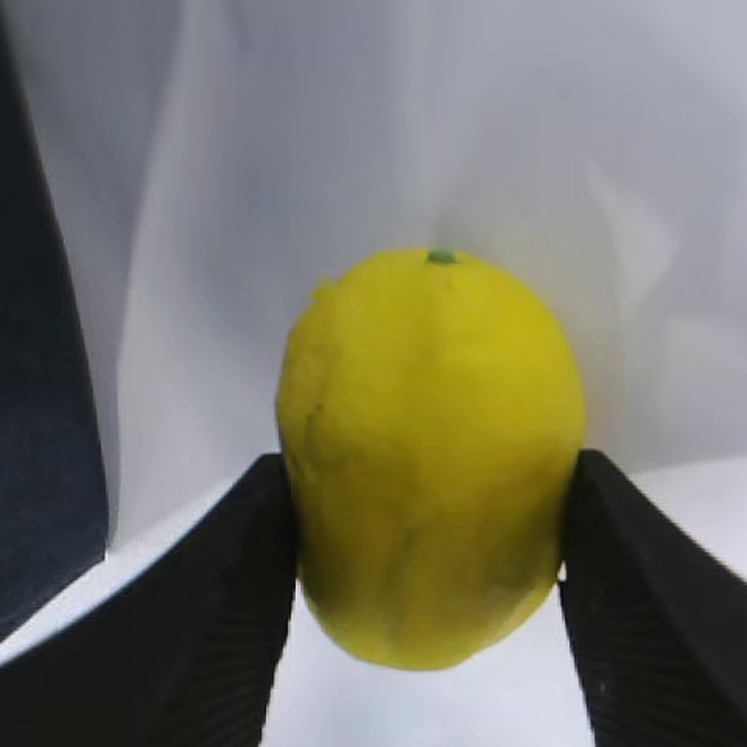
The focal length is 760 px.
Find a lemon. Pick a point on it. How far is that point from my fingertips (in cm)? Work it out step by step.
Where the fingertips would meet: pixel (427, 505), depth ~ 12.1 cm
Lemon: pixel (433, 413), depth ~ 10.2 cm
Ahead = object depth - fingertip depth = 10.2 - 12.1 = -1.9 cm
Right of the fingertips ~ 0.1 cm
Down from the fingertips ~ -1.6 cm
Straight-line distance = sqrt(ahead**2 + right**2 + down**2) = sqrt((-1.9)**2 + 0.1**2 + (-1.6)**2) = 2.5 cm
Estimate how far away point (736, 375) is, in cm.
12.3
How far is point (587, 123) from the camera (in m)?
0.12
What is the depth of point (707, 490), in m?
0.13
